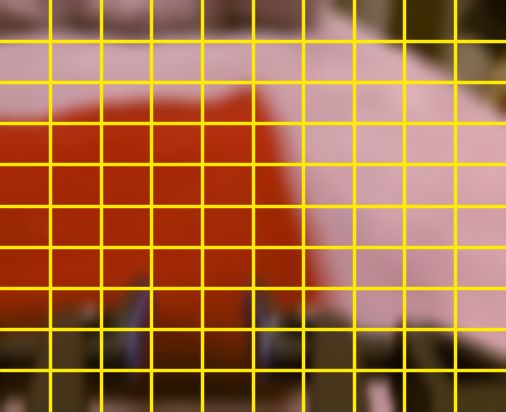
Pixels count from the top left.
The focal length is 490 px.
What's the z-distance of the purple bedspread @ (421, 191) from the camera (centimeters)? 36.8
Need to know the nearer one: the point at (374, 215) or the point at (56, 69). point at (374, 215)
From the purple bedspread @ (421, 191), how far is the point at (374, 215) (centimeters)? 6.1
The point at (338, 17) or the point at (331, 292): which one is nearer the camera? point at (331, 292)
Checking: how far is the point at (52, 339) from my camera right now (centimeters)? 8.2
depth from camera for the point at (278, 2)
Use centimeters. 81.2
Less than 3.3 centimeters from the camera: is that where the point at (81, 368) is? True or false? False
